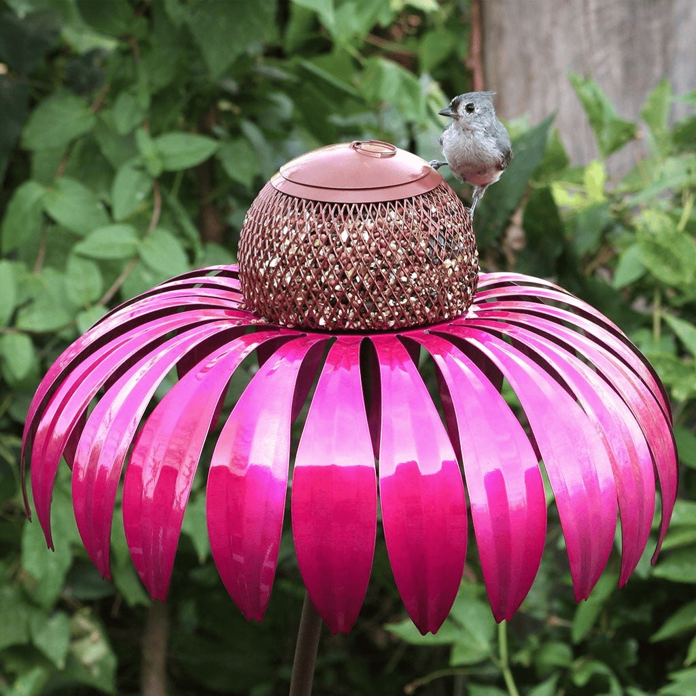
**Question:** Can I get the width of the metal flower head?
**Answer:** 36.8 centimetres.

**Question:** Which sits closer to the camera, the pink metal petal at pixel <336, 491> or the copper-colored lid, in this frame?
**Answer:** The pink metal petal.

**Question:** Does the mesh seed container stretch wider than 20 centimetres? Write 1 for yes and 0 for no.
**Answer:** 0

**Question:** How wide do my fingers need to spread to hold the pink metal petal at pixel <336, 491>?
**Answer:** 4.5 centimetres.

